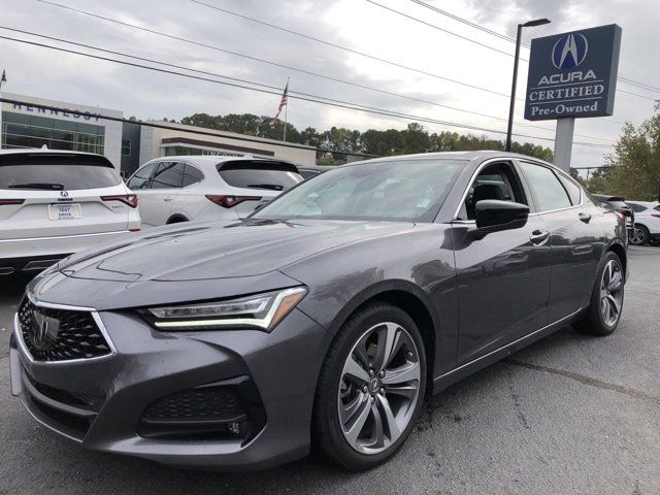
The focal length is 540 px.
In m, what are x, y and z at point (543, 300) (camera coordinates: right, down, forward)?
(1.42, 0.35, 3.60)

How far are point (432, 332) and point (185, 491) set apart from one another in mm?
1328

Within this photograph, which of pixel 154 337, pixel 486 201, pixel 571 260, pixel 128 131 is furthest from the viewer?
pixel 128 131

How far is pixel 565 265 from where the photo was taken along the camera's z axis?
12.6ft

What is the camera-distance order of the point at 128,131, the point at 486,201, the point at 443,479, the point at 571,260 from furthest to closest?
the point at 128,131 → the point at 571,260 → the point at 486,201 → the point at 443,479

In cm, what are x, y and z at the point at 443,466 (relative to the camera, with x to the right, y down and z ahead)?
(53, 102, 253)

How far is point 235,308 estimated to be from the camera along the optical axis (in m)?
1.99

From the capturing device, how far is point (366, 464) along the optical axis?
7.81 ft

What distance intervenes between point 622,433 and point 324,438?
5.86 ft

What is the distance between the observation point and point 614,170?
3353cm

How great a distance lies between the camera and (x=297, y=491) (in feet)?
7.48

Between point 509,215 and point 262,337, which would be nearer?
point 262,337

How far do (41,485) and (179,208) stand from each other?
18.3ft

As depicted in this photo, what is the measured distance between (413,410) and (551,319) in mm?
1663

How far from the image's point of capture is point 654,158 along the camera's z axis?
97.3 ft

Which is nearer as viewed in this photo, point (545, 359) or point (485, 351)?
point (485, 351)

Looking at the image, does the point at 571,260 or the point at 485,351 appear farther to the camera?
the point at 571,260

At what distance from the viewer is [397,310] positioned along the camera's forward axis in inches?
97.4

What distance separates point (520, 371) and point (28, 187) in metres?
4.84

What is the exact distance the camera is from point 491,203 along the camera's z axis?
2922 mm

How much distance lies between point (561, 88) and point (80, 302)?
17963mm

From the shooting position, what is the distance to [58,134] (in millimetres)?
50469

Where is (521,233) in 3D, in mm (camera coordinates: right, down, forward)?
(1198, -87, 3395)
